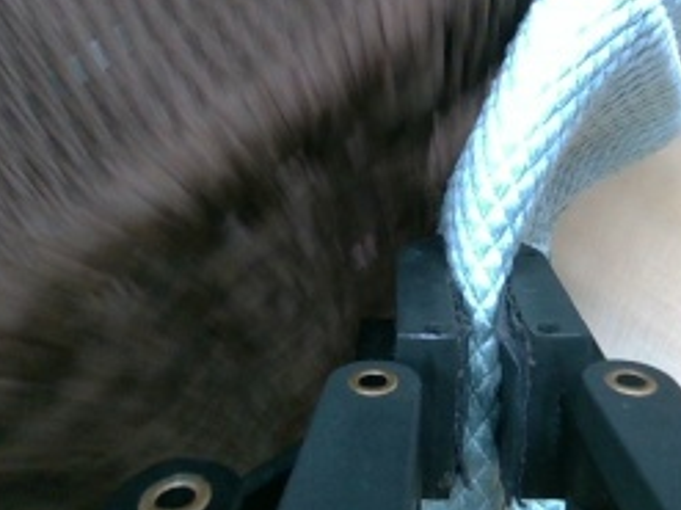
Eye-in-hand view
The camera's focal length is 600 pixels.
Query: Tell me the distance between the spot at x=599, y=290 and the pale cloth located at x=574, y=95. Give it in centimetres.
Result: 10.6cm
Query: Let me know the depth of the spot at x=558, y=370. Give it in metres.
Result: 0.074m
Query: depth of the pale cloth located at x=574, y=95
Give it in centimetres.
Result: 8.7cm
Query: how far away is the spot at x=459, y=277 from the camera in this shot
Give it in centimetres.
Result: 9.3cm
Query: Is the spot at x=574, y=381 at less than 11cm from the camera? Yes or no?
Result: yes
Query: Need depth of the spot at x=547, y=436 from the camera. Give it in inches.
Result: 3.0in
